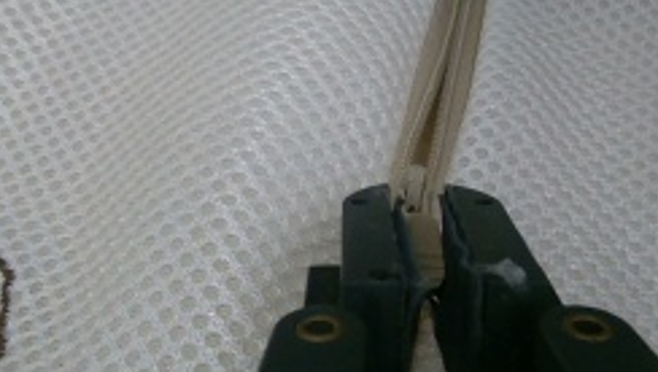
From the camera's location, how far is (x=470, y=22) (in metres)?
0.149

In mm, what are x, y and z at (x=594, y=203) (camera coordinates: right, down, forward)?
(60, 4, 127)

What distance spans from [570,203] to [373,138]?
0.151 ft

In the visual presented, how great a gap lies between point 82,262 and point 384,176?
0.223ft

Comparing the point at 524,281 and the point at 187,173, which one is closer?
the point at 524,281

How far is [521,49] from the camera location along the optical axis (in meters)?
0.144

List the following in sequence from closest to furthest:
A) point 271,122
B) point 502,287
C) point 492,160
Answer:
point 502,287
point 492,160
point 271,122

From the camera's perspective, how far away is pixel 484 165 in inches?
4.58

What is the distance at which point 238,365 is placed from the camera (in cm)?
9.8

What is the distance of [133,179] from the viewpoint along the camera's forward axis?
0.137 meters

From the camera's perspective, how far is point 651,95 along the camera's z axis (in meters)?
0.138

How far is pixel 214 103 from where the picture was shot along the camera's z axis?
14.3 centimetres

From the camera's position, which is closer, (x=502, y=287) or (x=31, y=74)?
(x=502, y=287)

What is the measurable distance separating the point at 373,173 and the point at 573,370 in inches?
2.68

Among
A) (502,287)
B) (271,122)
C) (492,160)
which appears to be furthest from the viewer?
(271,122)

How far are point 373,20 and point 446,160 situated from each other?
1.98 inches

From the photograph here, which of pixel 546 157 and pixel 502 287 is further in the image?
pixel 546 157

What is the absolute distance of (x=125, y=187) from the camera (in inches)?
5.36

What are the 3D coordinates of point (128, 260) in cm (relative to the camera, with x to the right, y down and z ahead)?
(-4.3, 1.6, 12.8)

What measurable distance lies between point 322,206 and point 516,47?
0.068m

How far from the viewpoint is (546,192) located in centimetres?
12.6

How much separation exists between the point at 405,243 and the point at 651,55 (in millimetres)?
95

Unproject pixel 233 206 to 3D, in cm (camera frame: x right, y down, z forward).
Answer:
(-2.1, 0.4, 13.0)
